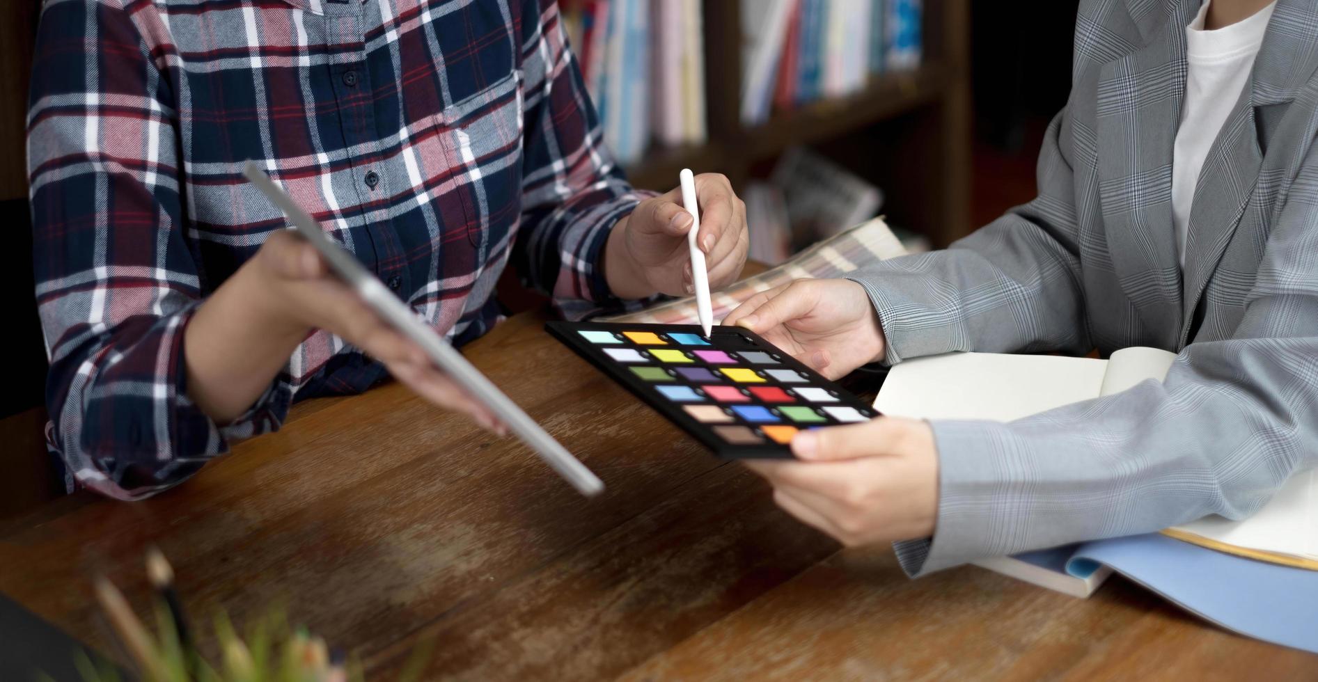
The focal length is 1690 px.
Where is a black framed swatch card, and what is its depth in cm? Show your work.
Location: (716, 382)
Edge pixels: (547, 329), (869, 419)
Apparent size = √((869 - 547)² + (419 - 329)²) = 334 px
Actual size ≈ 20.3 cm
Distance from the camera = focal length × actual size / apparent size = 1690 × 20.3 / 334 = 102.7 cm
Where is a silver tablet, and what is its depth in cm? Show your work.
Location: (427, 337)
Edge pixels: (243, 169), (596, 493)
Apparent size = √((596 - 243)² + (493 - 169)²) = 479 px
Actual size ≈ 24.1 cm
Distance from the camera = focal length × actual size / apparent size = 1690 × 24.1 / 479 = 85.0 cm
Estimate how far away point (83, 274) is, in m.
1.099
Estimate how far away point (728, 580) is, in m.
1.000
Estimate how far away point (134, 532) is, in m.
1.067
